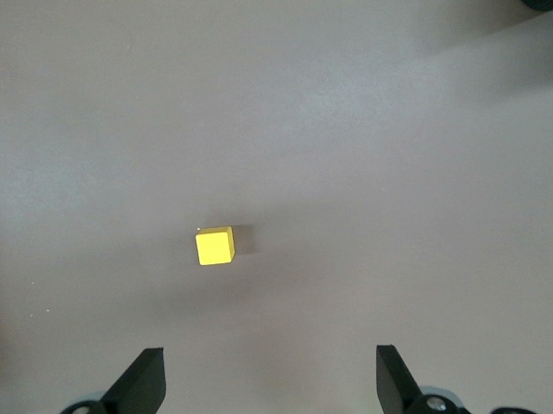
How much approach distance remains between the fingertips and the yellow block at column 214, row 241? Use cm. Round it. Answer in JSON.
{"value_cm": 39}

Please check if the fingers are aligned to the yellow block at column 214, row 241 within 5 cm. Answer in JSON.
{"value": false}

